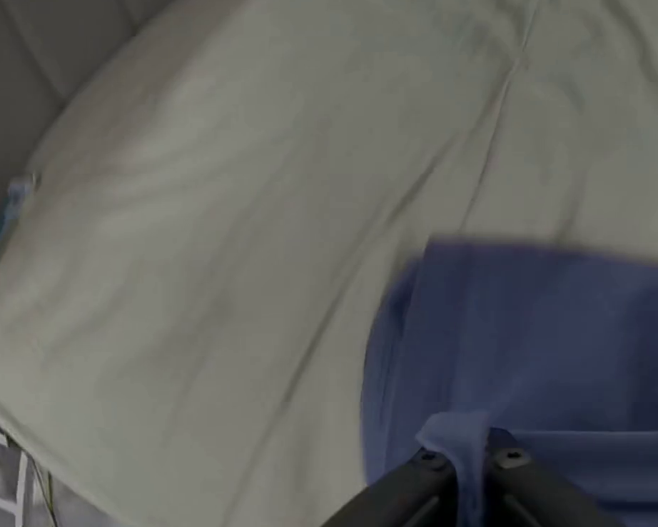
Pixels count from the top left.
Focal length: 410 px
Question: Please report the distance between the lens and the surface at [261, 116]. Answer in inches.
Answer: 11.7 inches

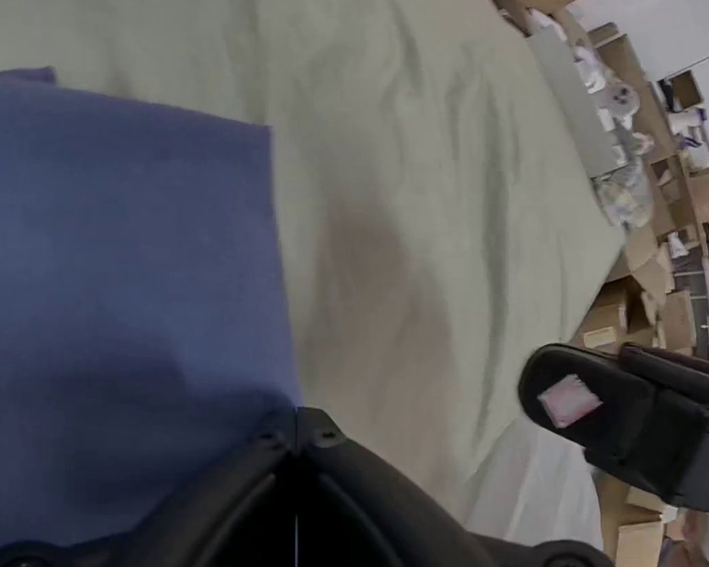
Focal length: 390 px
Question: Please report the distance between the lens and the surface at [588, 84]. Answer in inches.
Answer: 22.6 inches

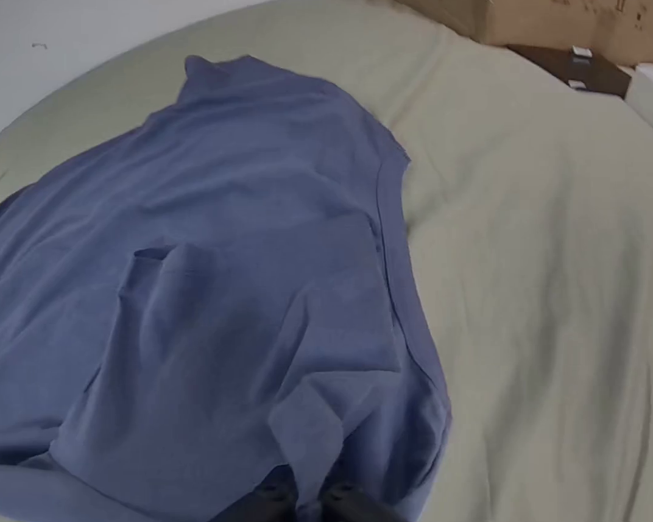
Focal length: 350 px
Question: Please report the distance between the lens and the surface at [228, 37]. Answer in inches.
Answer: 23.4 inches

